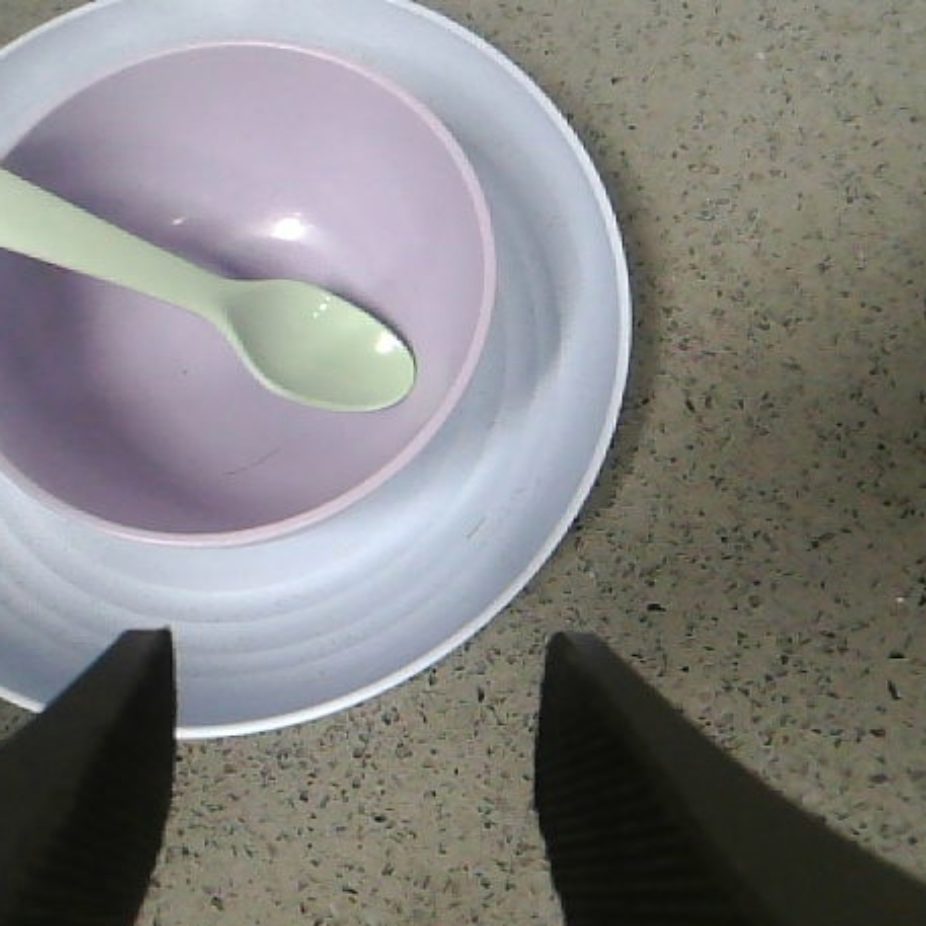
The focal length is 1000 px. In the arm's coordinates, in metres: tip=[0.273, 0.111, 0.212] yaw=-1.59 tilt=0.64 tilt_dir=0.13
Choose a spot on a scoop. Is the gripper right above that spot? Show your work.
Scoop: pixel (321, 353)
Where the gripper would land: (414, 716)
Error right in the picture ~ -0.025 m
Error up in the picture ~ 0.095 m
Picture right, in the arm's axes = (cos(yaw), sin(yaw)) = (cos(-1.59), sin(-1.59)) = (-0.019, -1.000)
Picture up, in the arm's axes = (-sin(yaw), cos(yaw)) = (1.000, -0.019)
Move = error right * picture right + error up * picture up = -0.025 * (-0.019, -1.000) + 0.095 * (1.000, -0.019) = (0.095, 0.023) m
Target = tip + move = (0.273, 0.111) + (0.095, 0.023) = (0.368, 0.134) m
Length of the move = sqrt(0.095**2 + 0.023**2) = 0.098 m
Lined up (within 0.02 m)? 0.098 >= 0.02, so no
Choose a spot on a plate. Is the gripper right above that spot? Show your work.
Plate: pixel (294, 627)
Where the gripper would land: (414, 716)
Error right in the picture ~ -0.028 m
Error up in the picture ~ 0.020 m
Picture right, in the arm's axes = (cos(yaw), sin(yaw)) = (cos(-1.59), sin(-1.59)) = (-0.019, -1.000)
Picture up, in the arm's axes = (-sin(yaw), cos(yaw)) = (1.000, -0.019)
Move = error right * picture right + error up * picture up = -0.028 * (-0.019, -1.000) + 0.020 * (1.000, -0.019) = (0.021, 0.028) m
Target = tip + move = (0.273, 0.111) + (0.021, 0.028) = (0.294, 0.139) m
Length of the move = sqrt(0.021**2 + 0.028**2) = 0.035 m
Lined up (within 0.02 m)? 0.035 >= 0.02, so no
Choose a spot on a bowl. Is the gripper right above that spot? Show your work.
Bowl: pixel (264, 161)
Where the gripper would land: (414, 716)
Error right in the picture ~ -0.042 m
Error up in the picture ~ 0.153 m
Picture right, in the arm's axes = (cos(yaw), sin(yaw)) = (cos(-1.59), sin(-1.59)) = (-0.019, -1.000)
Picture up, in the arm's axes = (-sin(yaw), cos(yaw)) = (1.000, -0.019)
Move = error right * picture right + error up * picture up = -0.042 * (-0.019, -1.000) + 0.153 * (1.000, -0.019) = (0.154, 0.039) m
Target = tip + move = (0.273, 0.111) + (0.154, 0.039) = (0.427, 0.150) m
Length of the move = sqrt(0.154**2 + 0.039**2) = 0.159 m
Lined up (within 0.02 m)? 0.159 >= 0.02, so no
